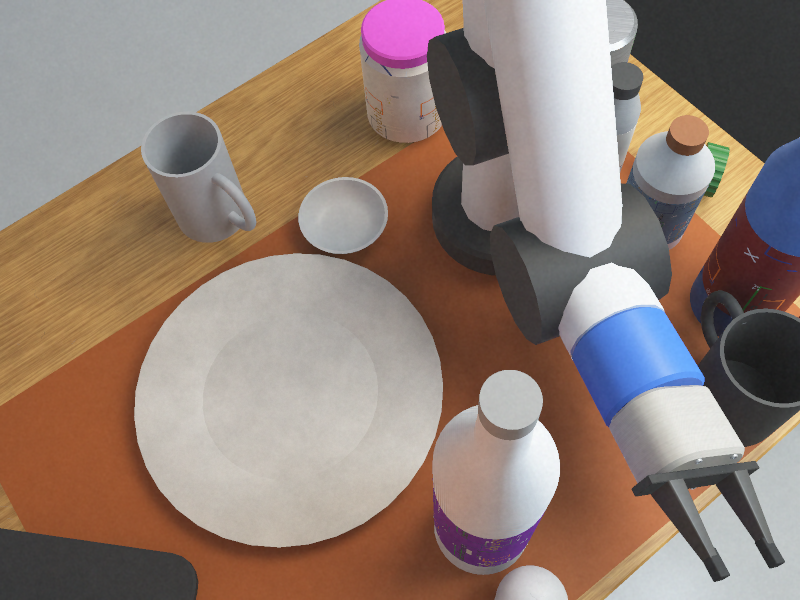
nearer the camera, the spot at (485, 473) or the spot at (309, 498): spot at (485, 473)
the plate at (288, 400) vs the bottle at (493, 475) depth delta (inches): 10.4
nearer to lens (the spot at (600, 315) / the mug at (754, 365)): spot at (600, 315)
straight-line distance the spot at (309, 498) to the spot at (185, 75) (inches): 54.3
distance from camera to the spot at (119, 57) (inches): 72.9
